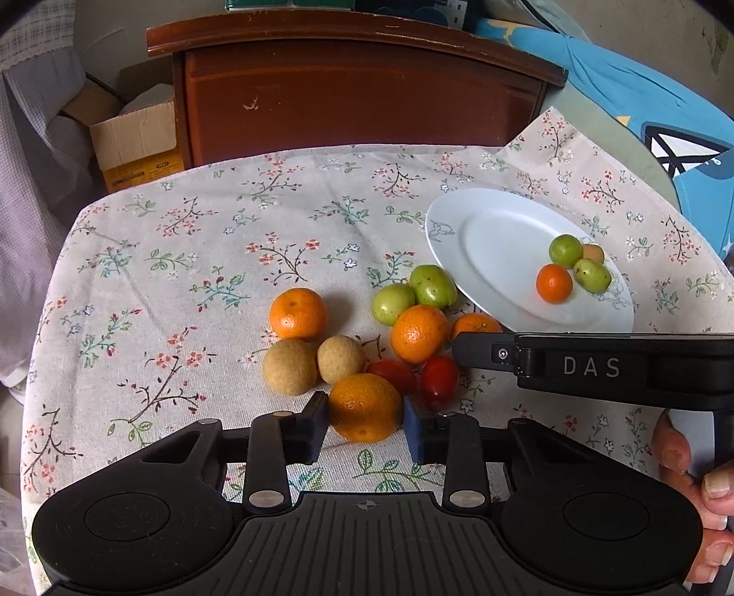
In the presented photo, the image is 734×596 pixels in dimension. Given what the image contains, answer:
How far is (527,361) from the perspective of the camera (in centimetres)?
11.1

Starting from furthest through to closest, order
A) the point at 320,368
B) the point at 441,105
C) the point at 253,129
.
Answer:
1. the point at 441,105
2. the point at 253,129
3. the point at 320,368

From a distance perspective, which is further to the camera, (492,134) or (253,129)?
(492,134)

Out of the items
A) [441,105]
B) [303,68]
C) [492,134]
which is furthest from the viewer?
[492,134]

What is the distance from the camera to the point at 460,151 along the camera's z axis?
15.37 inches

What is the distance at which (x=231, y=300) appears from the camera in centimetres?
20.7

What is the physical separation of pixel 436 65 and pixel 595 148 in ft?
0.723

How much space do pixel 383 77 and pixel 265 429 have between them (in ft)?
1.133

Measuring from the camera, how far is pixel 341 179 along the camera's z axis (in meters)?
0.310

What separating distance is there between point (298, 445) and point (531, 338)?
8.7cm

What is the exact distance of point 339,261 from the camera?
9.38 inches

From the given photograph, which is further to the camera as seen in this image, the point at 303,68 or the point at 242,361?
the point at 303,68

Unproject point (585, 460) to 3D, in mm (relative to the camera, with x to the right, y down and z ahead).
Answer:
(53, 35, 66)

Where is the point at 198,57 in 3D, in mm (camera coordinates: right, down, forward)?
(-149, -229, 209)

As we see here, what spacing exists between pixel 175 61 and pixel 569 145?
46.5 cm

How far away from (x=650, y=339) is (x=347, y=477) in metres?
0.135

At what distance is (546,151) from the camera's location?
0.373 metres

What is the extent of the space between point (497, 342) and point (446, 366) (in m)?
0.033

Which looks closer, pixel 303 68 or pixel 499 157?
pixel 303 68

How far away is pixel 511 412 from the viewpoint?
17.8 centimetres

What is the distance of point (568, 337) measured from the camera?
0.098 m

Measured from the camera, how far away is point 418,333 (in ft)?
0.584

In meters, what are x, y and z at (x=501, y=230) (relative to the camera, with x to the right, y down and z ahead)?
(0.123, -0.080, 0.293)
